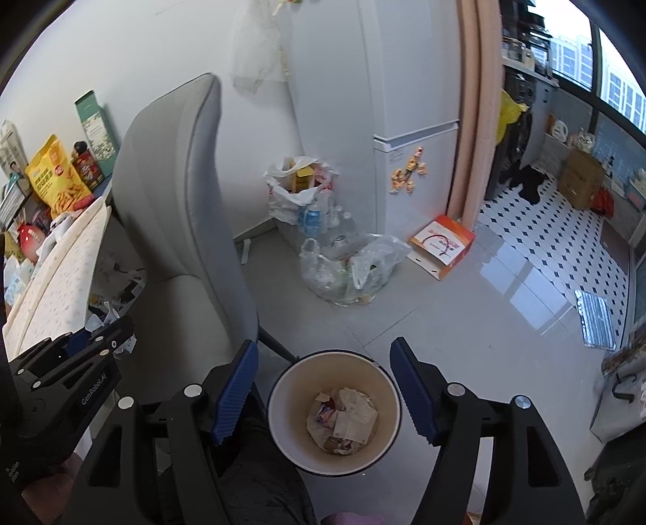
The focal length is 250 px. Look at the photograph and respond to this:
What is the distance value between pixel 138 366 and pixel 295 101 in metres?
1.075

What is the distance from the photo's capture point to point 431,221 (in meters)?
1.058

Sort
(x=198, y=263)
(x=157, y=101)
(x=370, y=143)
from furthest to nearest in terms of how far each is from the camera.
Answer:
1. (x=370, y=143)
2. (x=157, y=101)
3. (x=198, y=263)

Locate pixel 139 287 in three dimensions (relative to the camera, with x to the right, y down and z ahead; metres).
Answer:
(-0.830, 0.046, 0.898)

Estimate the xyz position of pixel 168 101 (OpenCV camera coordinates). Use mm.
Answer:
(-316, -361, 338)

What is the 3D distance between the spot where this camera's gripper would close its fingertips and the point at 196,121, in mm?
312

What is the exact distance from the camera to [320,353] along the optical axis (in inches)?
18.12

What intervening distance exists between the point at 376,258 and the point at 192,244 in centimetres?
63.0

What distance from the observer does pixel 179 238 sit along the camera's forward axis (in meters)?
0.517

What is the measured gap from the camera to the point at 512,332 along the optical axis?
784mm

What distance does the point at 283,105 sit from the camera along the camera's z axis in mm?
882

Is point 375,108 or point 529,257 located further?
point 529,257

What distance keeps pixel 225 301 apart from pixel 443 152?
919 millimetres

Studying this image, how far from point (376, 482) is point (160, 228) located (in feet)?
3.179

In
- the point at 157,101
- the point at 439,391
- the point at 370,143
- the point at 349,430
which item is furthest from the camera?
the point at 370,143

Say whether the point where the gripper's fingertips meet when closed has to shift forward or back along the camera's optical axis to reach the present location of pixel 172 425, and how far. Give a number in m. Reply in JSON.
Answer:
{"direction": "back", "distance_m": 0.074}

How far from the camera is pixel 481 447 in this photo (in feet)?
1.842

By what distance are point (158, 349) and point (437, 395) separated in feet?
2.021

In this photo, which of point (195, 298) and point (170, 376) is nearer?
point (170, 376)

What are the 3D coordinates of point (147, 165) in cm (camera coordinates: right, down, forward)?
(-39.7, -25.4, 41.7)

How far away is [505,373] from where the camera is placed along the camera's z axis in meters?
0.699

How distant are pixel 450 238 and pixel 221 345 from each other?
3.208 ft

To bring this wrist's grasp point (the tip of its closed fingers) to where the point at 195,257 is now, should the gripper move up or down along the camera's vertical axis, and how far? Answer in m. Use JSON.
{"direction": "up", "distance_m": 0.063}

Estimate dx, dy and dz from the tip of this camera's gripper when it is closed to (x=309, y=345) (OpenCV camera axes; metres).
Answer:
(-0.053, 0.221, 0.779)

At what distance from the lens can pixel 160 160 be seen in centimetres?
39.9

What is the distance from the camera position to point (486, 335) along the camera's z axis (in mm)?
806
